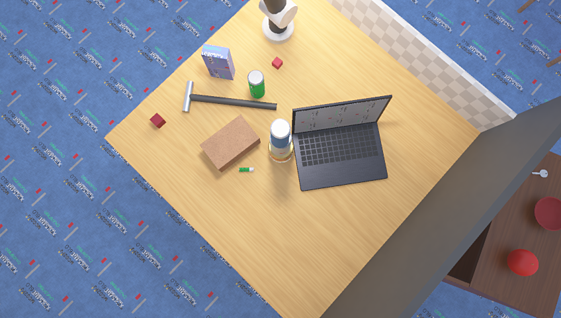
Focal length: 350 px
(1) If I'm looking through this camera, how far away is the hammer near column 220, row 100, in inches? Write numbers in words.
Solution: Forty-eight inches
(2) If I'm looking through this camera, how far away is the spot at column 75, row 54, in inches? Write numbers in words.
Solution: Eighty-three inches
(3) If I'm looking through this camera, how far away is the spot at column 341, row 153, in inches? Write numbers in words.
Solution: Forty-seven inches
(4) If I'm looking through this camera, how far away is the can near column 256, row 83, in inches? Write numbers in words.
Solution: Forty-four inches
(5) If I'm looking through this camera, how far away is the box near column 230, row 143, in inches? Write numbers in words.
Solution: Forty-five inches
